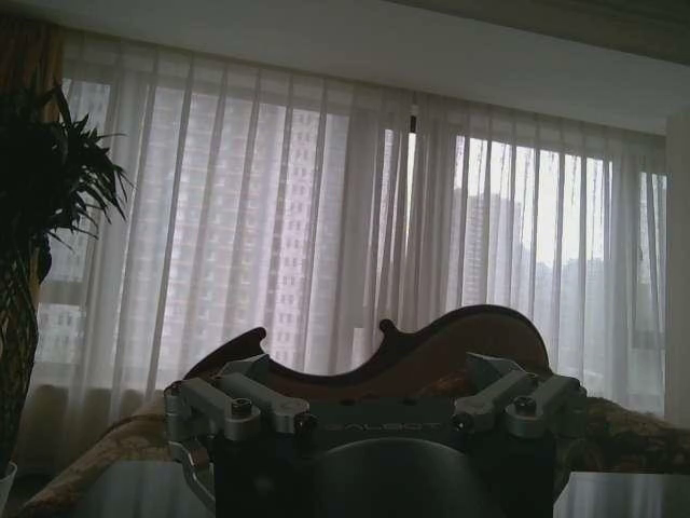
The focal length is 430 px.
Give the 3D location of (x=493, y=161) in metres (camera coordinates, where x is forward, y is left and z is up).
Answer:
(2.755, -0.949, 0.657)

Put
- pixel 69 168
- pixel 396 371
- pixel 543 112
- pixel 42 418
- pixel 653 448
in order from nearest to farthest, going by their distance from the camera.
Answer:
pixel 653 448 < pixel 69 168 < pixel 396 371 < pixel 42 418 < pixel 543 112

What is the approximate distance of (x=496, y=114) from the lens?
109.72 inches

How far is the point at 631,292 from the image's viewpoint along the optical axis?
2860 mm

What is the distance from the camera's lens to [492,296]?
2661mm

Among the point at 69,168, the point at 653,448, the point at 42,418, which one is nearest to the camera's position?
the point at 653,448

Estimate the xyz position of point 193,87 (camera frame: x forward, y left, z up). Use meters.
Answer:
(2.408, 0.876, 0.994)

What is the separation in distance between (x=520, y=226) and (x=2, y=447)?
9.246 ft

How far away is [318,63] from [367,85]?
1.417 ft

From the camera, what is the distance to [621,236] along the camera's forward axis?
9.455 feet

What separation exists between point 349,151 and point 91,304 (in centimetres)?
166.8

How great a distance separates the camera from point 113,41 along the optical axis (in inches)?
91.66

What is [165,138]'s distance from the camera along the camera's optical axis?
7.737ft

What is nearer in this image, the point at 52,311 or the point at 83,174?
the point at 83,174

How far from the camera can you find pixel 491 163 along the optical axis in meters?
2.75

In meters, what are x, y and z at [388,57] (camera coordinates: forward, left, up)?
(2.135, -0.209, 1.032)

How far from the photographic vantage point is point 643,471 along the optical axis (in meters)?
1.26

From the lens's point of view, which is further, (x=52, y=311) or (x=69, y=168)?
(x=52, y=311)

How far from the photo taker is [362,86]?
8.539ft

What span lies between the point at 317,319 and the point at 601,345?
6.185 feet

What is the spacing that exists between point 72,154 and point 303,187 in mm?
1200

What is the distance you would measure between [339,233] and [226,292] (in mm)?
721
